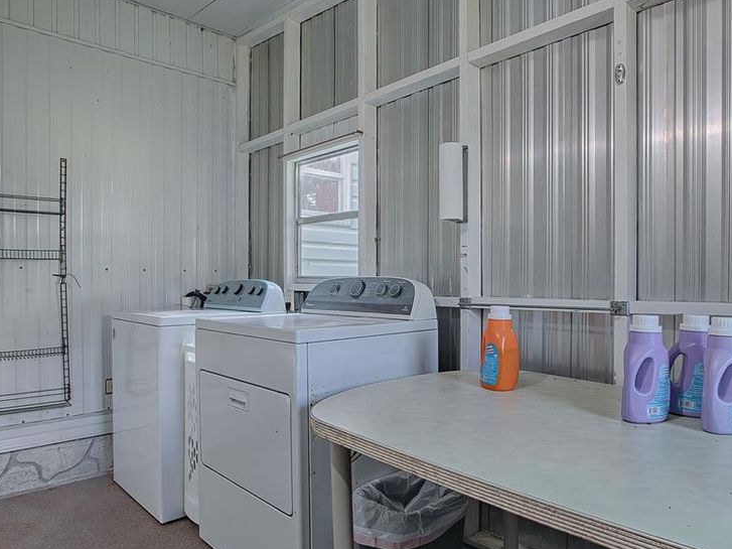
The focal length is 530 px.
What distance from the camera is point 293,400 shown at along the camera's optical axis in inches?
69.3

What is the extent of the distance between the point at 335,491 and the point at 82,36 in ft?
10.2

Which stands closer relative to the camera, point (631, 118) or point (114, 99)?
point (631, 118)

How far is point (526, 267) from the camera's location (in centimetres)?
217

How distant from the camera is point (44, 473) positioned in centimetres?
305

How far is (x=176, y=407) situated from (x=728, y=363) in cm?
232

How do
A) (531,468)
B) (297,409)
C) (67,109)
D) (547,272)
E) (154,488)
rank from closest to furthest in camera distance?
(531,468) → (297,409) → (547,272) → (154,488) → (67,109)

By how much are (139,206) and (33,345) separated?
1.00 meters

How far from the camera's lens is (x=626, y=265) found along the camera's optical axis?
1.78 m

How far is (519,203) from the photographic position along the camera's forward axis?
2.21 metres

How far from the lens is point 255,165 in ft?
12.6

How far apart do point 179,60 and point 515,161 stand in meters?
2.47

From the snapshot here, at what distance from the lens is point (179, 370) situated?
264 centimetres

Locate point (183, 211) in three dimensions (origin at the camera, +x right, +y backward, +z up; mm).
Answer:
(-1201, -3604, 416)

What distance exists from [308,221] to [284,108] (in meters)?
0.72

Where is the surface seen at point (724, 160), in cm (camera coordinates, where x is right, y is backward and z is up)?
(114, -163, 36)

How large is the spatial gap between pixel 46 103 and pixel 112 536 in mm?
2343

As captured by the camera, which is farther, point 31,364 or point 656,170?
point 31,364

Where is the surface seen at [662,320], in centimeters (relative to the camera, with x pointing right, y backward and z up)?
(102, -176, -16)

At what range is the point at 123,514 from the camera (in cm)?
270

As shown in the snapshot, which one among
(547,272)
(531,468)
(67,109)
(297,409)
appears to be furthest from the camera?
(67,109)

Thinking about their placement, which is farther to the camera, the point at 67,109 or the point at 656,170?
the point at 67,109

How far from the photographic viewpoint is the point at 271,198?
3.65m
